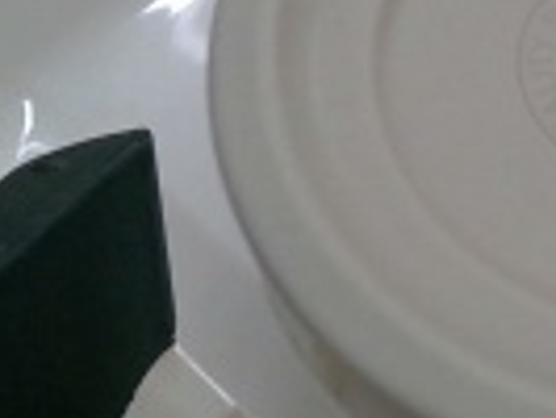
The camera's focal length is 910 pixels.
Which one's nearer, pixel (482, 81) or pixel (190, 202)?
pixel (482, 81)
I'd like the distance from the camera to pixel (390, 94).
80 mm
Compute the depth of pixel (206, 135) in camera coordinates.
183 mm
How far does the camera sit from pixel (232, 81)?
78 mm
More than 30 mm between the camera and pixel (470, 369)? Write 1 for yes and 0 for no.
1
